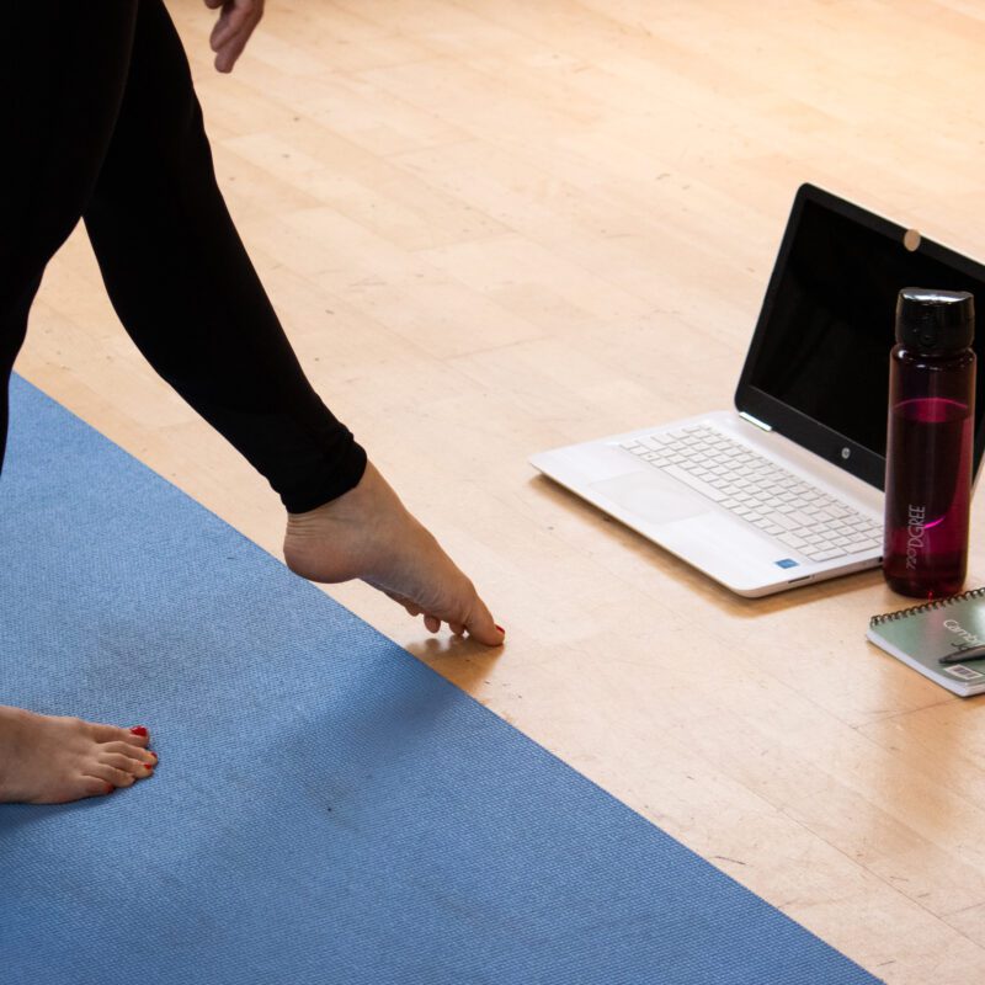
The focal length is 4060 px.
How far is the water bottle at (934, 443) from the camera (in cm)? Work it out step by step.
Edge pixels: (935, 290), (924, 599)
Actual size: about 25.4 cm
Size in the image = sqrt((935 - 924)^2 + (599 - 290)^2) = 309 px
Distance = focal length * actual size / size in the image = 4060 * 25.4 / 309 = 333.7 cm
